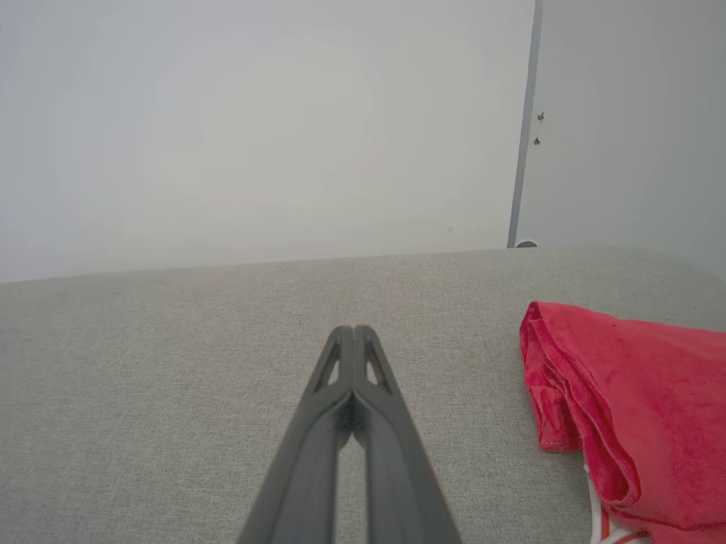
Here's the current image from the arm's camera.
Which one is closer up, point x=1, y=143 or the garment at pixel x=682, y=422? the garment at pixel x=682, y=422
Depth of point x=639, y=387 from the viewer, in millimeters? 199 mm
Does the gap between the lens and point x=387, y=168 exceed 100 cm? no
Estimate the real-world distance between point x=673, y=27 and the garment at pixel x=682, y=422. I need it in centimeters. 63.5 cm
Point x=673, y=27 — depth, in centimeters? 55.5 cm
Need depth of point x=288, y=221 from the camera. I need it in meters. 0.668 m
